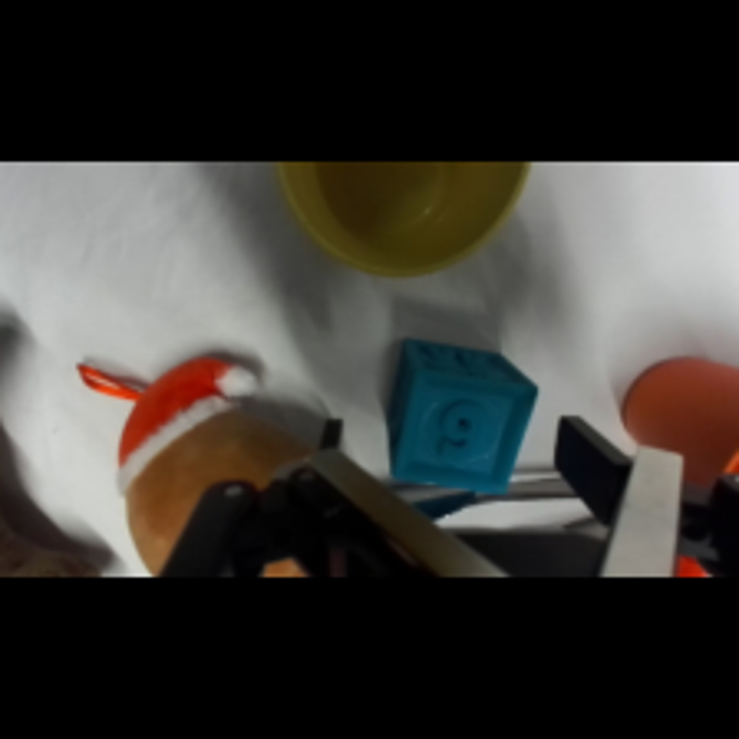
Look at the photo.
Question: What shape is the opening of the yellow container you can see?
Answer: Round

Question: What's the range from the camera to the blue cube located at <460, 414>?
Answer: 17 centimeters

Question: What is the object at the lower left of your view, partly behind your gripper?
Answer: It is a round brown plush toy wearing a red and white Santa hat.

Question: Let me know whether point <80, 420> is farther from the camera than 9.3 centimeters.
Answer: yep

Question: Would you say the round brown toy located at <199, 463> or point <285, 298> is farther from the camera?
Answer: point <285, 298>

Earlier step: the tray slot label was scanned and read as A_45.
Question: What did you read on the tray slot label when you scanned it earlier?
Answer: The tray slot label read A_45.

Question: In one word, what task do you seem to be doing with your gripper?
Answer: Grasping

